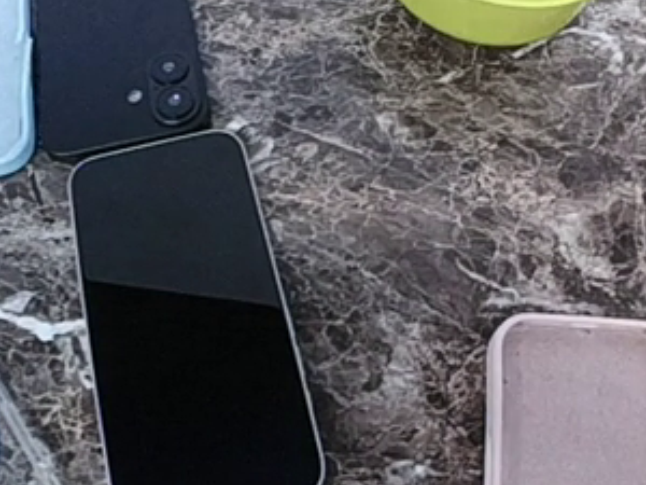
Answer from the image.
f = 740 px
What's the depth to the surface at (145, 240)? Approx. 26.6 centimeters.
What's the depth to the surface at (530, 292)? Approx. 27.2 centimeters.
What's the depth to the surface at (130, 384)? Approx. 24.2 centimeters.
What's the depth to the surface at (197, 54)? Approx. 30.3 centimeters.
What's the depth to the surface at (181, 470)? Approx. 22.9 centimeters.
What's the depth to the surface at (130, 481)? Approx. 22.6 centimeters.
